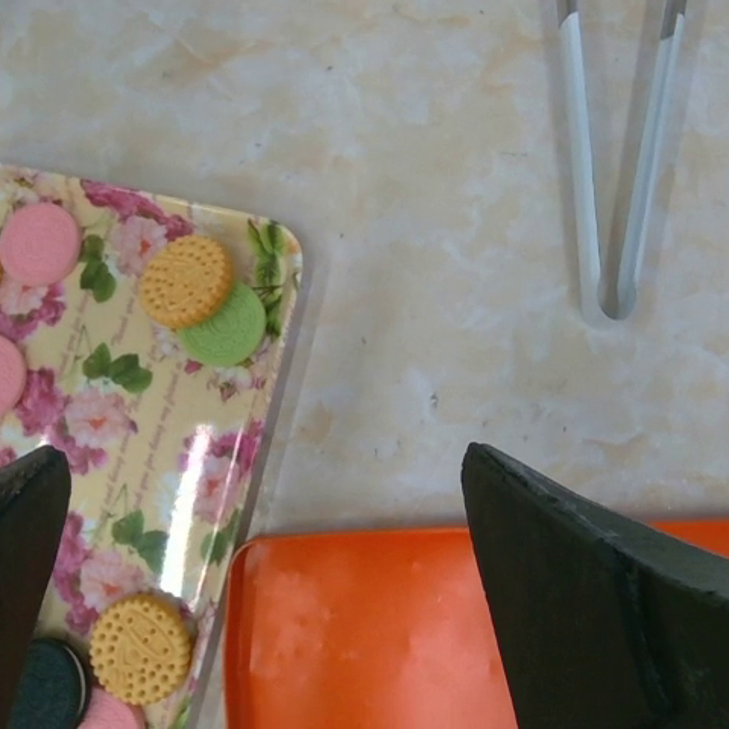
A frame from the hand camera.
After turning the image 90 degrees counterclockwise, is the orange cookie at [186, 281] below or above the pink cookie at [38, 249]?
A) above
B) below
Answer:
A)
In the camera's view, should the gripper head left or right to get from the pink cookie at [38, 249] to the orange cookie at [186, 281]?
A) left
B) right
Answer:
B)
Relative to the tray at [151, 416], is steering to the left a move toward or away from it?
A) toward
B) away from
Answer:
A)
If the tray at [151, 416] were pushed to the left in the image, would it end up nearer the photo's centre?
A) no
B) yes
Answer:
A)
